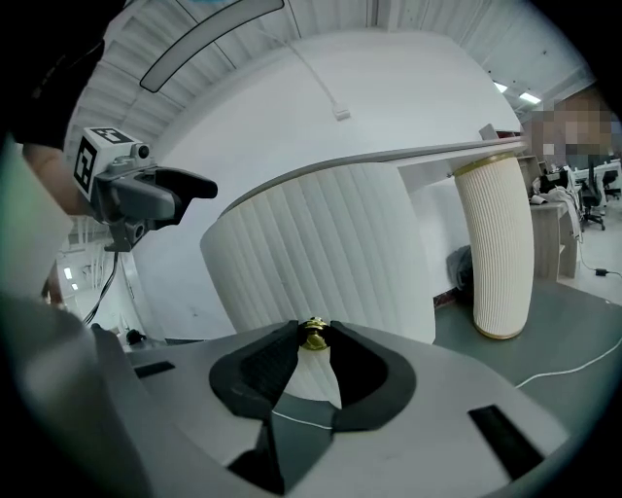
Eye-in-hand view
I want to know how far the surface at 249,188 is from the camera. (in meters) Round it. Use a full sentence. Seen from the camera, the surface at 249,188 lies at a depth of 0.87 m.
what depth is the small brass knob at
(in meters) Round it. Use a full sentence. Measured from the camera, the small brass knob is 0.11 m away.
